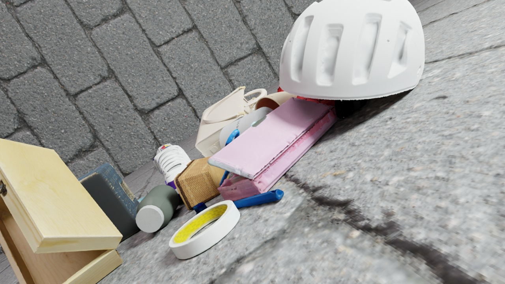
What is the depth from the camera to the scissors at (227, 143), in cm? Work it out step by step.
Edges: (254, 121), (219, 186)
Real span across the view ≈ 12.4 cm
Apparent span = √((254 − 219)² + (186 − 121)²) = 74 px
Focal length ≈ 360 px
Distance = focal length × real span / apparent span = 360 × 12.4 / 74 = 60.3 cm
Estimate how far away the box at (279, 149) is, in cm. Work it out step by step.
Edges: (219, 192), (332, 106)
Real span across the view ≈ 22.0 cm
Apparent span = √((332 − 219)² + (192 − 106)²) = 142 px
Distance = focal length × real span / apparent span = 360 × 22.0 / 142 = 55.8 cm
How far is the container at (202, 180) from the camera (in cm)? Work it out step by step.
Edges: (179, 194), (224, 170)
Real span across the view ≈ 9.1 cm
Apparent span = √((224 − 179)² + (194 − 170)²) = 51 px
Distance = focal length × real span / apparent span = 360 × 9.1 / 51 = 64.2 cm
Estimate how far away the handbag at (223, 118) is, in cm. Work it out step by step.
Edges: (262, 88), (204, 156)
Real span across the view ≈ 22.6 cm
Apparent span = √((262 − 204)² + (156 − 88)²) = 89 px
Distance = focal length × real span / apparent span = 360 × 22.6 / 89 = 91.4 cm
